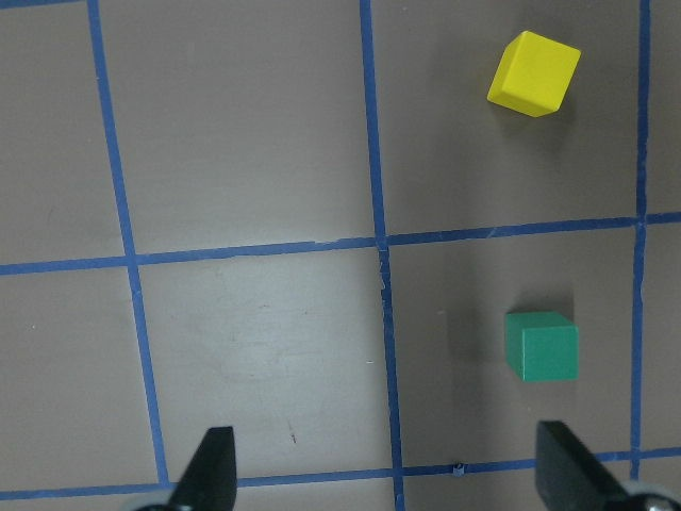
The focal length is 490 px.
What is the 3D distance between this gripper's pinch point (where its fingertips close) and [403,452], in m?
0.38

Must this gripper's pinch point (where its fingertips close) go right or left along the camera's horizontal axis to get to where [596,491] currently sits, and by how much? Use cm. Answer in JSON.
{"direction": "right", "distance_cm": 4.4}

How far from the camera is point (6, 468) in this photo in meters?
0.51

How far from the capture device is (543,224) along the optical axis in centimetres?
46.3

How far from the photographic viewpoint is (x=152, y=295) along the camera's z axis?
1.572 feet

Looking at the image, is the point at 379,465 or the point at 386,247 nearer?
the point at 386,247

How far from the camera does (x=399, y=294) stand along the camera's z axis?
476 millimetres

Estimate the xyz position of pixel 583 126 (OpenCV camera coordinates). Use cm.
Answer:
(21.8, -11.9, 44.8)

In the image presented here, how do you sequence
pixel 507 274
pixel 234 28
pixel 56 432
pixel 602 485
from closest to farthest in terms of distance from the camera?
pixel 602 485 → pixel 234 28 → pixel 507 274 → pixel 56 432

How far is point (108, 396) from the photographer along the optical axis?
0.50 meters

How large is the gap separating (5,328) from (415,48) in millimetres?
475

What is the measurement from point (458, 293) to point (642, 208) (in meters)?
0.19

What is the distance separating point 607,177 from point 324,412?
35.2 centimetres

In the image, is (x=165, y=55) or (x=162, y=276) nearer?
(x=165, y=55)

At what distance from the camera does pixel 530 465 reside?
504 mm

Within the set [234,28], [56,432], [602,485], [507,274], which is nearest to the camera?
[602,485]

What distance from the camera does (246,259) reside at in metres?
0.47

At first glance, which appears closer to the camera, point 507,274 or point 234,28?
point 234,28

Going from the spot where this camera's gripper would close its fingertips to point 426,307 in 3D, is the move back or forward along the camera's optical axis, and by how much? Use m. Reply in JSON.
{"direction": "forward", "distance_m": 0.318}

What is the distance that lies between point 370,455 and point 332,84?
36.4 centimetres

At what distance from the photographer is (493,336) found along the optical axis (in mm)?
482

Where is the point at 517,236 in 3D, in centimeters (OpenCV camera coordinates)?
(16.4, -1.9, 46.5)

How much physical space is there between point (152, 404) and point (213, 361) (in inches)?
3.07

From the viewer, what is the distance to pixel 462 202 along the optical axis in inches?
18.14

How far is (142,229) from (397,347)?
27.1 centimetres

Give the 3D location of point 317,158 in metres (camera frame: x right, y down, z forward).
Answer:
(-0.024, -0.092, 0.456)

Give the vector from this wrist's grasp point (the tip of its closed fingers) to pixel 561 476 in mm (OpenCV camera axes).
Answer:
(44, -1, -32)
